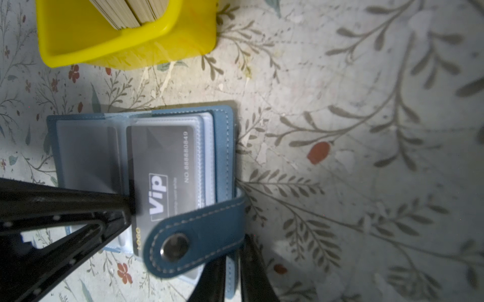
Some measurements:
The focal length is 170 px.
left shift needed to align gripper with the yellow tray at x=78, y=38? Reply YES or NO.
YES.
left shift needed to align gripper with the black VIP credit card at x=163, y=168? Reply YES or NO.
YES.
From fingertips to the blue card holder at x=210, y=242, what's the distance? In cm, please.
Something like 3.4 cm.
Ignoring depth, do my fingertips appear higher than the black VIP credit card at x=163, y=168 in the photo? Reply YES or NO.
NO.
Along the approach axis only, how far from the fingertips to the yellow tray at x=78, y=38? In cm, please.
5.1 cm from the fingertips.
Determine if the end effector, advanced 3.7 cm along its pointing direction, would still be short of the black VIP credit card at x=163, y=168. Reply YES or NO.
NO.
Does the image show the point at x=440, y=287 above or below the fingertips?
In the image, the point at x=440, y=287 is below the fingertips.
